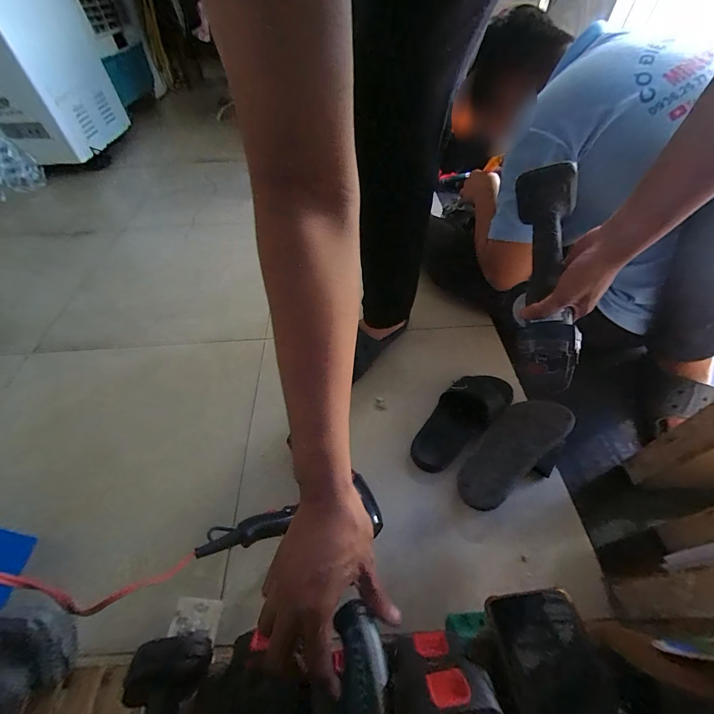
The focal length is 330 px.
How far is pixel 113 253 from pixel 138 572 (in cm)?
108.9

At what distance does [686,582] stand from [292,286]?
1.832 feet

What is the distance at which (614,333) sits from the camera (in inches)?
30.95

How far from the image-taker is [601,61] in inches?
22.72

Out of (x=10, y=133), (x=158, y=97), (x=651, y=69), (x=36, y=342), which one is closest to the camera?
(x=651, y=69)

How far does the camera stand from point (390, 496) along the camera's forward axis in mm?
619

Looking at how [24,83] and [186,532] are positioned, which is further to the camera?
[24,83]

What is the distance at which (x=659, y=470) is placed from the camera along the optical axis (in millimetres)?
535

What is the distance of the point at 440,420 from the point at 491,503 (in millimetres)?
173

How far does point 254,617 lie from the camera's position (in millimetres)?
489

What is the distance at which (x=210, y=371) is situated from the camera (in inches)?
32.76

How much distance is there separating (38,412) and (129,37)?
2241mm

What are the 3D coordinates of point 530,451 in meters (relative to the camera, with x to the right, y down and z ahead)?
(0.313, 0.171, 0.593)

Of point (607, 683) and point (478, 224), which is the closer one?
point (607, 683)

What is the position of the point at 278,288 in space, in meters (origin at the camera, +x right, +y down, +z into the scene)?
(-0.066, -0.058, 0.278)

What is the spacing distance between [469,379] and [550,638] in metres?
0.434

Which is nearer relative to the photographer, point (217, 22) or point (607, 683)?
point (217, 22)

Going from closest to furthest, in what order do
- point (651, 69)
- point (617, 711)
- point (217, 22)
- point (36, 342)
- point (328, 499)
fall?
point (217, 22) → point (328, 499) → point (617, 711) → point (651, 69) → point (36, 342)

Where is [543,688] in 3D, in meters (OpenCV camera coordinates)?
(0.215, 0.382, 0.379)

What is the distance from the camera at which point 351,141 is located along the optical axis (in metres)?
0.248

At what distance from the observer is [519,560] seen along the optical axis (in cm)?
54.4

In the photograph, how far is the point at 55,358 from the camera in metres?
0.938

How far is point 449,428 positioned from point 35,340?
109.1 cm
